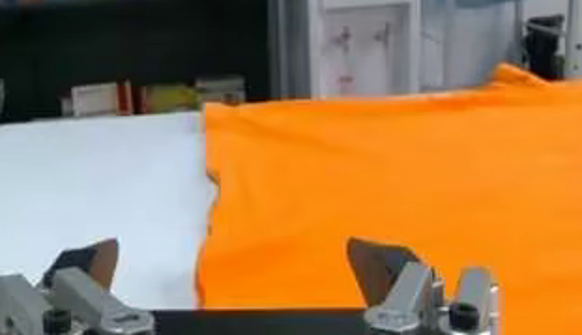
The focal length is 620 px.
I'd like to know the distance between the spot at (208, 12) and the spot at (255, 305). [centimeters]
163.2 centimeters
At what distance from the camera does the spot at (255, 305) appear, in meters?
0.327 meters
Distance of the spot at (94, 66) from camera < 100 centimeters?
no
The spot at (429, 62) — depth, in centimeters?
200.7 centimeters
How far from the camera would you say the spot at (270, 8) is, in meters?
1.670 meters
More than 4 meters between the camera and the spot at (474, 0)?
no
